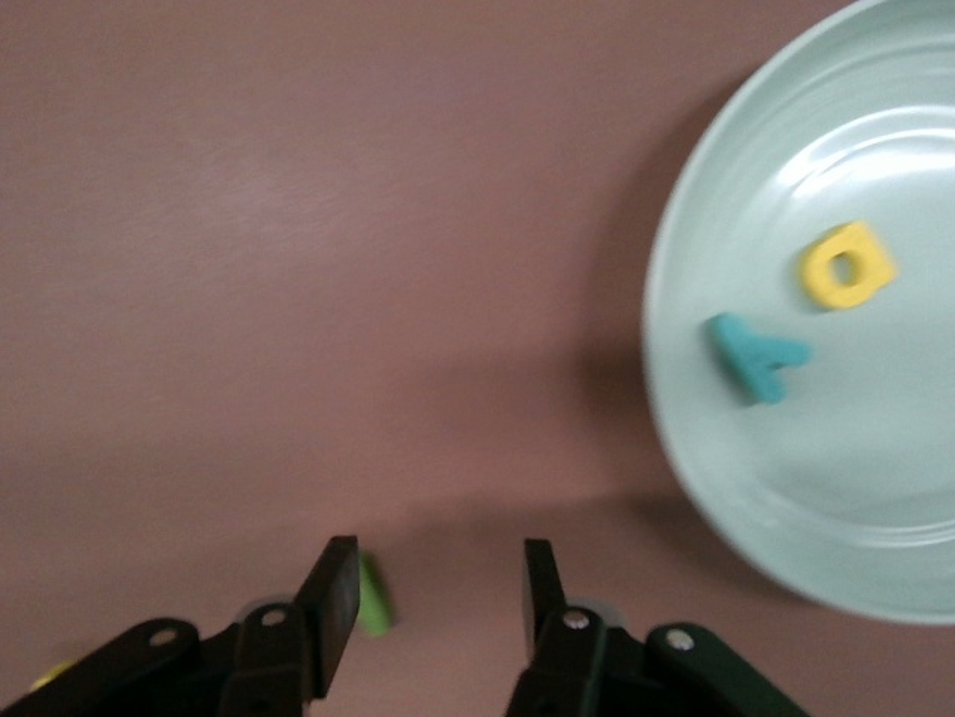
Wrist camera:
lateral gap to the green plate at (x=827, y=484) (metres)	right by 0.13
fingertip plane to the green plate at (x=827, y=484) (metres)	0.04
